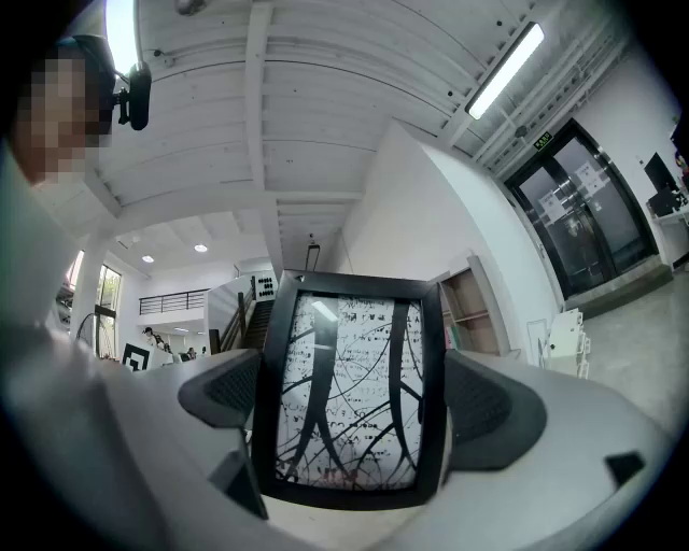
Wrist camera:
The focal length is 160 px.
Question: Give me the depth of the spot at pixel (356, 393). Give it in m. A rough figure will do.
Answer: 0.07 m

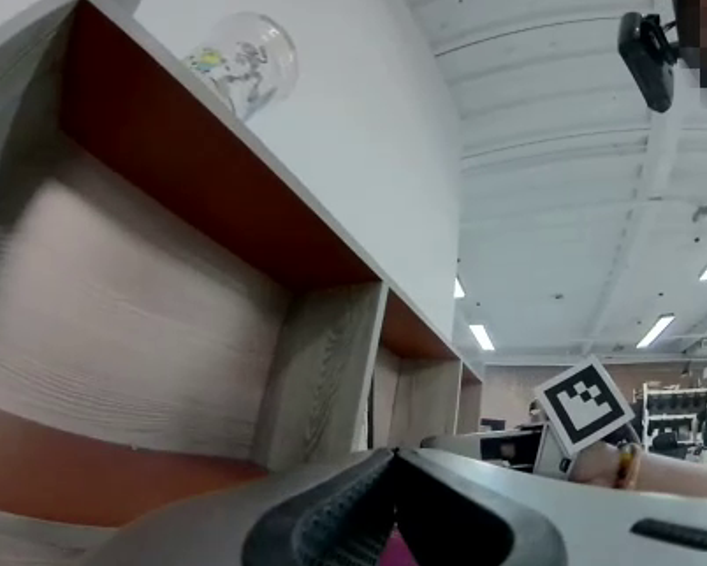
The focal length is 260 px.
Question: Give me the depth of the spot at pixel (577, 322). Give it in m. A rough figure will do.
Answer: 3.22 m

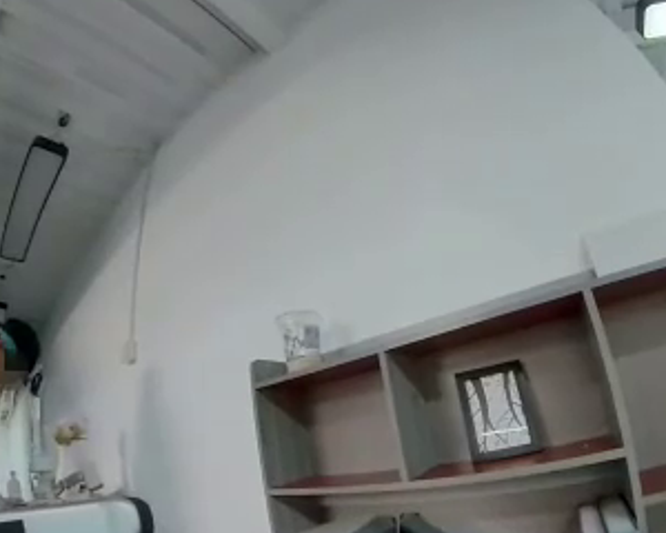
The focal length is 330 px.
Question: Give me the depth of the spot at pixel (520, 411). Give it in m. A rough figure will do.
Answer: 0.43 m

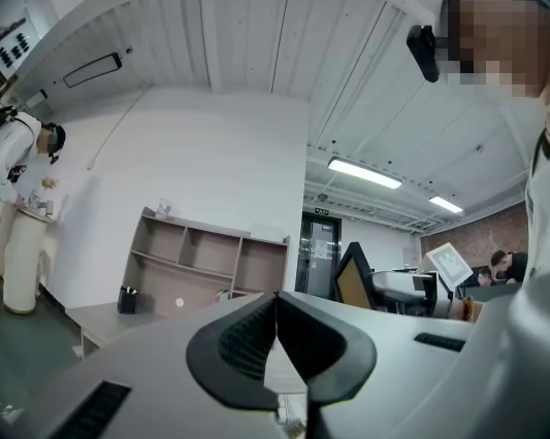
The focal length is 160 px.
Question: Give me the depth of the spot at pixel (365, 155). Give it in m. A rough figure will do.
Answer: 2.05 m

